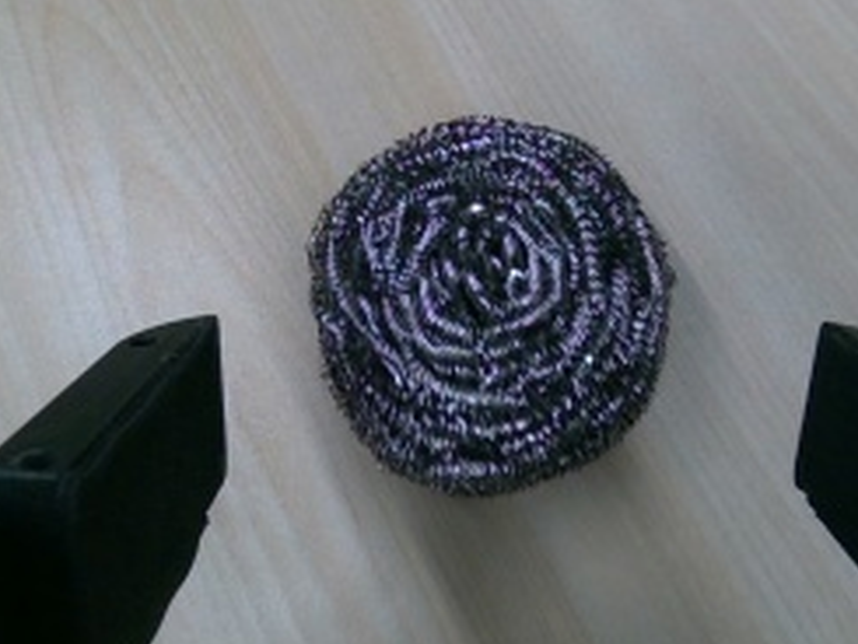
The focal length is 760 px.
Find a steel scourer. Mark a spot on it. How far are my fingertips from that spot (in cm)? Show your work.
Where the fingertips would meet: pixel (496, 344), depth ≈ 11.2 cm
Steel scourer: pixel (492, 299), depth ≈ 11.3 cm
Forward = object depth - fingertip depth = 11.3 - 11.2 = 0.1 cm
Right of the fingertips ≈ -0.1 cm
Down from the fingertips ≈ -0.7 cm
Straight-line distance = sqrt(forward^2 + right^2 + down^2) = sqrt(0.1^2 + (-0.1)^2 + (-0.7)^2) = 0.7 cm
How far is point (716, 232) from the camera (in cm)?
15.1
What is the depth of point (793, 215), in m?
0.15
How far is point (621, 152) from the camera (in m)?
0.15
